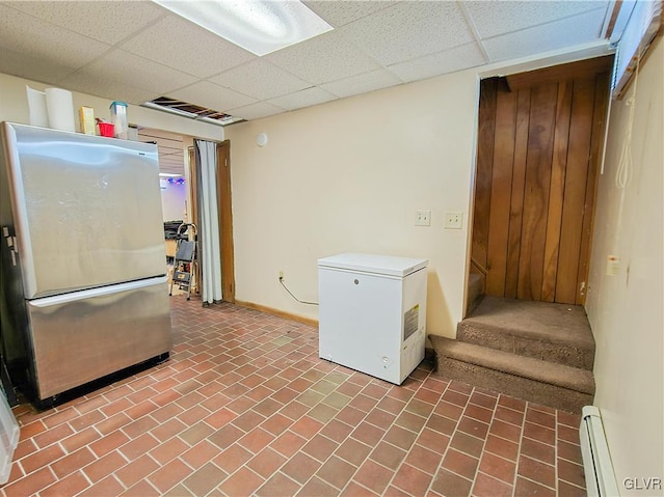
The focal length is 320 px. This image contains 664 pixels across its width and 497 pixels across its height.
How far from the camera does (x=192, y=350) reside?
283cm

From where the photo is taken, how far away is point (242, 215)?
3.89m

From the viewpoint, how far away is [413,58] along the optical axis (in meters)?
2.07

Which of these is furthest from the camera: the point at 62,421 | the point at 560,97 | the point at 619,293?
the point at 560,97

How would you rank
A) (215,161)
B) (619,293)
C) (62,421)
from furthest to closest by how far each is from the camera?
(215,161) → (62,421) → (619,293)

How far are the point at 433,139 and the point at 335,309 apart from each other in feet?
5.01

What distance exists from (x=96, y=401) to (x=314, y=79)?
8.91 ft

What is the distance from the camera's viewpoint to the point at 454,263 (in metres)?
2.47

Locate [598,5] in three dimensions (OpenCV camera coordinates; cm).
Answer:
(127, -116, 151)

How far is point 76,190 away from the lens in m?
1.98

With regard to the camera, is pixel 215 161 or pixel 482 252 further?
pixel 215 161

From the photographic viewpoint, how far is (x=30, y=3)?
1.46 metres

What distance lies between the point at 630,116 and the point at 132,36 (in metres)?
2.67

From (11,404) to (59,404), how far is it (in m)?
0.31

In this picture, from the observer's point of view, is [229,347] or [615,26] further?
[229,347]

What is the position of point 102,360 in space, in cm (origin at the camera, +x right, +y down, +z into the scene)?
(-159, 78, 220)

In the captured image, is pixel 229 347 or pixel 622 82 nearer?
pixel 622 82

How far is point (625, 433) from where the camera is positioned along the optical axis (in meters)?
1.21

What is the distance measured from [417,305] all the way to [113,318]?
218 centimetres

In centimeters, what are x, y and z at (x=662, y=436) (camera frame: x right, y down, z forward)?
(90, 52, 87)

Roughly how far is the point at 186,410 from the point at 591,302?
2.99 meters

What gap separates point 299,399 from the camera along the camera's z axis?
6.85 ft

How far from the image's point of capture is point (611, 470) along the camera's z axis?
1.29 meters
